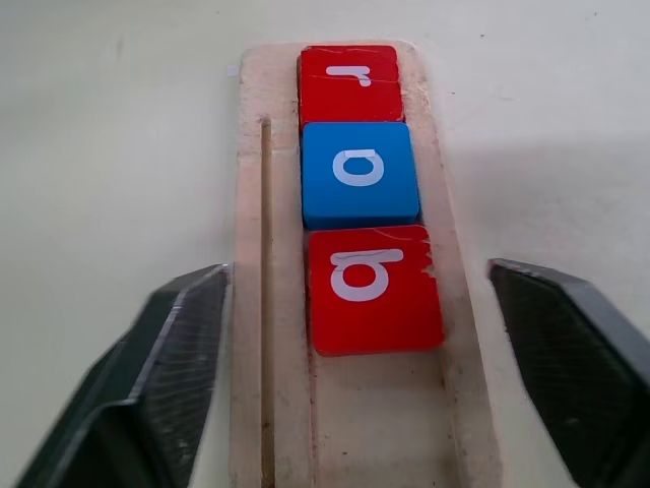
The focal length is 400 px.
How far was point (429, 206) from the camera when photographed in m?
0.111

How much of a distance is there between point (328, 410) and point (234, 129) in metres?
0.088

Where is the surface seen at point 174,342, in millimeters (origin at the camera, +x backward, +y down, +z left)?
(-67, 17, 25)

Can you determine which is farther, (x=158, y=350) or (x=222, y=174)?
(x=222, y=174)

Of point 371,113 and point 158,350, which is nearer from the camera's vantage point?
point 158,350

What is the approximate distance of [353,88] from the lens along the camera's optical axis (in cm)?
12.4

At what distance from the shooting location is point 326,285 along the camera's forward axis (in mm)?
97

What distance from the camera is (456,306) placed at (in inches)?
3.96

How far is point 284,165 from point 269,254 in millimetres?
28

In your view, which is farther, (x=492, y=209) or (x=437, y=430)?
(x=492, y=209)

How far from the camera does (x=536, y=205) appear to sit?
0.115 metres

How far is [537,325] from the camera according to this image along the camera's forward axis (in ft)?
0.254

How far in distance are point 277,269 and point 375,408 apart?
4.2 centimetres

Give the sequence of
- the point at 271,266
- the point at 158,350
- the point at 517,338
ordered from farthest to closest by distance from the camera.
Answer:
the point at 271,266 → the point at 517,338 → the point at 158,350

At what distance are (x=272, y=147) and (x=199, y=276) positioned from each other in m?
0.050

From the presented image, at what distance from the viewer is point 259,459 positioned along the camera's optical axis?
8.9 cm

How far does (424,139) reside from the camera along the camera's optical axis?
4.72 inches

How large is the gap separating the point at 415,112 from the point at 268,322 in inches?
3.07

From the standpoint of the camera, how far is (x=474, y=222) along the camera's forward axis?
0.372ft

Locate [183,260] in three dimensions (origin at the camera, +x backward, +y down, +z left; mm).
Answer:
(-110, 5, 38)

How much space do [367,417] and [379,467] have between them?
0.42 inches

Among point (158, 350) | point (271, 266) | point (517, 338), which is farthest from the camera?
point (271, 266)

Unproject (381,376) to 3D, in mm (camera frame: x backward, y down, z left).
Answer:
(-95, 32, -15)
